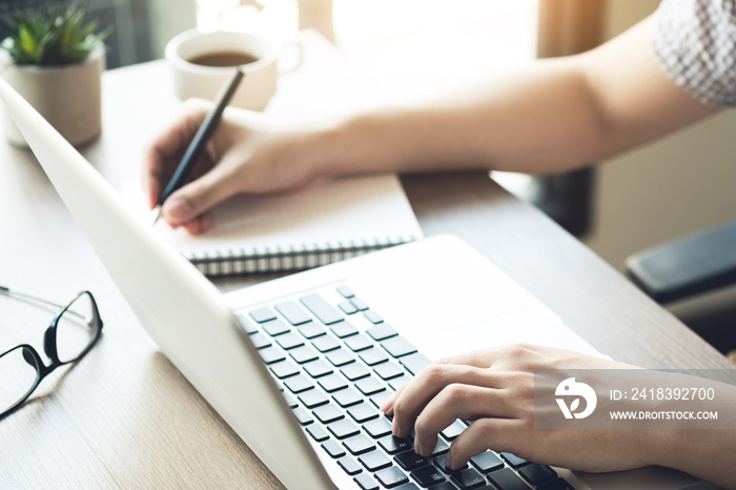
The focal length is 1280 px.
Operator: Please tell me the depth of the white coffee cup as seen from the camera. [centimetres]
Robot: 93.9
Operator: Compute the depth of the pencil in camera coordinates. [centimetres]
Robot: 86.0
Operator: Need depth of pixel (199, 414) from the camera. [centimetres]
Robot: 71.8
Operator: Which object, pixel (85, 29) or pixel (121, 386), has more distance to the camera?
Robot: pixel (85, 29)
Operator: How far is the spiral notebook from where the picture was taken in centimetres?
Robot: 84.5
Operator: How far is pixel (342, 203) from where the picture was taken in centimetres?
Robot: 87.2
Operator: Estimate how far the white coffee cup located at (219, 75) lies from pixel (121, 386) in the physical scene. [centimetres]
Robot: 29.1
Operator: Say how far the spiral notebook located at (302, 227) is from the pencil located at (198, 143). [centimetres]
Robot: 9.2
